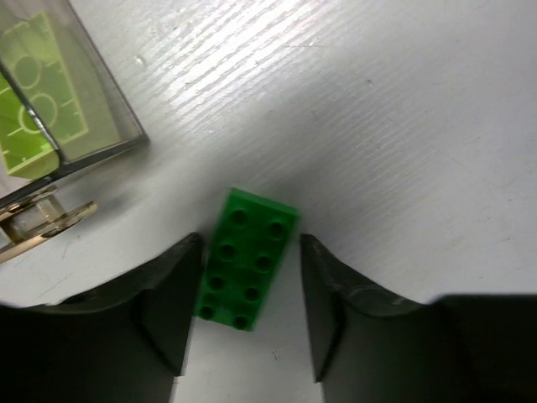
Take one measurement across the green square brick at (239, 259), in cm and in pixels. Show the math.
Physical size ≈ 3.1 cm
Endpoints: (211, 248), (275, 273)
Size in the image = √((275 − 211)² + (273 − 248)²) = 69 px
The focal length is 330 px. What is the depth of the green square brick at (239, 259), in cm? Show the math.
Distance = focal length × physical size / size in the image = 330 × 3.1 / 69 = 14.8 cm
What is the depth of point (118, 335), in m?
0.07
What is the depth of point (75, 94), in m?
0.10
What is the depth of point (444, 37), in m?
0.12
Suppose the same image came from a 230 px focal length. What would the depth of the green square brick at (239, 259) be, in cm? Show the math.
Distance = focal length × physical size / size in the image = 230 × 3.1 / 69 = 10.3 cm
